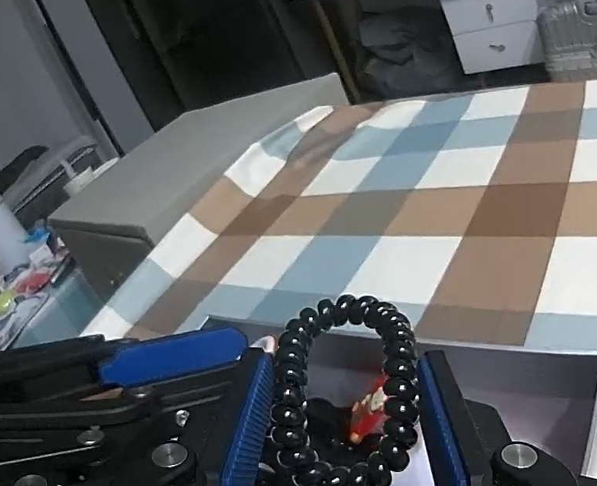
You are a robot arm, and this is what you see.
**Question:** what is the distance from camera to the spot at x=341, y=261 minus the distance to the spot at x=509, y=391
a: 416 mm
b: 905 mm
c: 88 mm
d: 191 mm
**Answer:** d

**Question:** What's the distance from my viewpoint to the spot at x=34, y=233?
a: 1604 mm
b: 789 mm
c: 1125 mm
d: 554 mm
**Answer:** c

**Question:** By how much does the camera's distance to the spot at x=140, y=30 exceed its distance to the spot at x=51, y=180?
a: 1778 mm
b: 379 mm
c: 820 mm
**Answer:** c

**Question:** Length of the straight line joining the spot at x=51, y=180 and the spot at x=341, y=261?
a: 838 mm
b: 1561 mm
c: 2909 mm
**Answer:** b

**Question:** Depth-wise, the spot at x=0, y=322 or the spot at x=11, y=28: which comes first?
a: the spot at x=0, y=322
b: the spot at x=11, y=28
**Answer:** a

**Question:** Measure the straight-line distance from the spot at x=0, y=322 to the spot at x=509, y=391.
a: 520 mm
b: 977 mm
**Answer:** b

